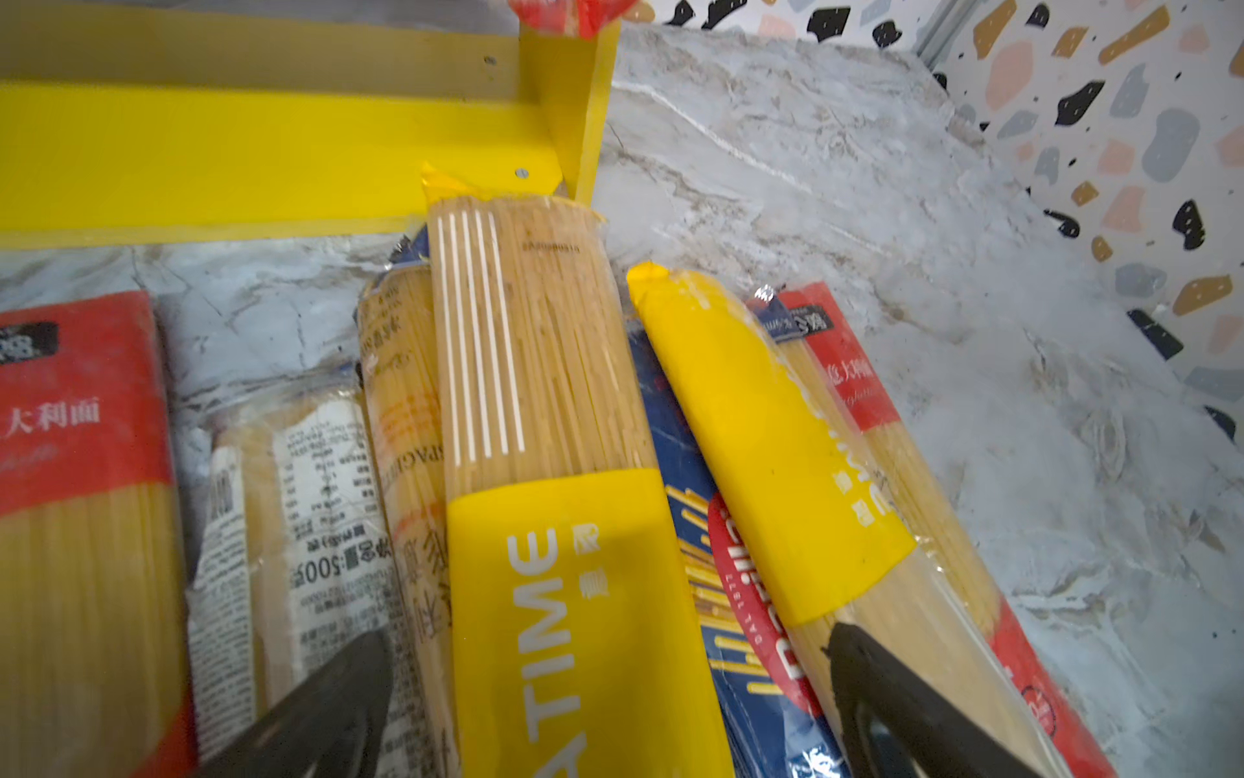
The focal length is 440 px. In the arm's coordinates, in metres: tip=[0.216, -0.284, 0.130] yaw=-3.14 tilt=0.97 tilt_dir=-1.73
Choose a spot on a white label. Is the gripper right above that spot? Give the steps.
White label: at (222, 649)
Spot straight below the gripper: (577, 659)
Offset right in the picture ≈ -0.120 m
Offset up in the picture ≈ 0.003 m
Picture right, in the arm's axes = (cos(yaw), sin(yaw)) = (cos(-3.14), sin(-3.14)) = (-1.000, -0.002)
Picture up, in the arm's axes = (-sin(yaw), cos(yaw)) = (0.002, -1.000)
Move = offset right · picture right + offset up · picture up = -0.120 · (-1.000, -0.002) + 0.003 · (0.002, -1.000) = (0.120, -0.003) m
Target = tip + move = (0.216, -0.284) + (0.120, -0.003) = (0.336, -0.287) m
Distance to move = √(0.120² + (-0.003)²) = 0.120 m
Lined up (within 0.02 m)? 0.120 ≥ 0.02, so no
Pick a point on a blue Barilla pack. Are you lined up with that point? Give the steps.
Blue Barilla pack: at (784, 743)
Spot straight below the gripper: (577, 659)
Offset right in the picture ≈ 0.079 m
Offset up in the picture ≈ -0.026 m
Picture right, in the arm's axes = (cos(yaw), sin(yaw)) = (cos(-3.14), sin(-3.14)) = (-1.000, -0.002)
Picture up, in the arm's axes = (-sin(yaw), cos(yaw)) = (0.002, -1.000)
Move = offset right · picture right + offset up · picture up = 0.079 · (-1.000, -0.002) + (-0.026) · (0.002, -1.000) = (-0.079, 0.026) m
Target = tip + move = (0.216, -0.284) + (-0.079, 0.026) = (0.137, -0.258) m
Distance to move = √((-0.079)² + 0.026²) = 0.083 m
Lined up (within 0.02 m)? 0.083 ≥ 0.02, so no
